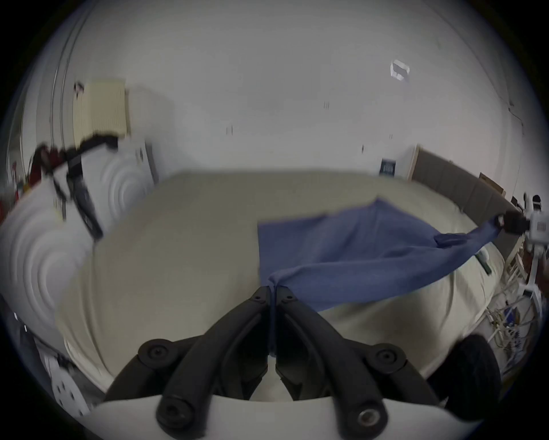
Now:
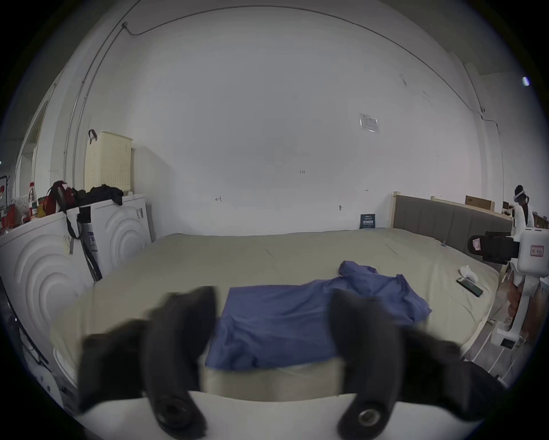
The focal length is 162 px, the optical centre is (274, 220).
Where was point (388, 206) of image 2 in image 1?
[409, 157]
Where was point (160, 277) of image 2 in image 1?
[170, 222]
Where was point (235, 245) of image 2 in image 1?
[251, 179]
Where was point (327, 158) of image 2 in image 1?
[353, 94]
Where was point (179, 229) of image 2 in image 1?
[184, 167]
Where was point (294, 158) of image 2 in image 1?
[317, 89]
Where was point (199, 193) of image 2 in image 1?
[207, 125]
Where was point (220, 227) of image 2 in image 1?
[231, 161]
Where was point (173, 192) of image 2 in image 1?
[177, 127]
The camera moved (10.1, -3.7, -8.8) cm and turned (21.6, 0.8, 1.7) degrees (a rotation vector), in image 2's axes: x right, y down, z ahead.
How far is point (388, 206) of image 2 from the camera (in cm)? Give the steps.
Match in image 1: (409, 157)
Lens distortion: too large to triangulate
Depth ≈ 135.4 cm
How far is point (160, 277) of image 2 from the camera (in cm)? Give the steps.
Match in image 1: (170, 222)
Lens distortion: too large to triangulate
Depth ≈ 54.5 cm
